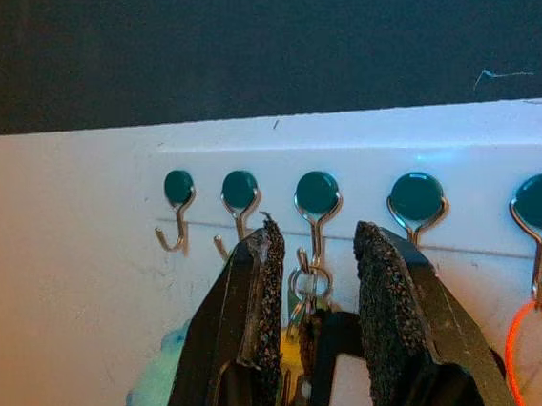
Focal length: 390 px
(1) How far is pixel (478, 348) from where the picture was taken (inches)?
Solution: 2.7 in.
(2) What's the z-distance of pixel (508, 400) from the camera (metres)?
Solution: 0.061 m.
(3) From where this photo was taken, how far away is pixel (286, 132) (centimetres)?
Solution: 17.1 cm.
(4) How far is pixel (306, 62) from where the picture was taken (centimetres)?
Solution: 16.2 cm.
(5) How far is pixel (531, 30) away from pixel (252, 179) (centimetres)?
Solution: 12.0 cm.
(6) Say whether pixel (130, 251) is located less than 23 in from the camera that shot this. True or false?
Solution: True.
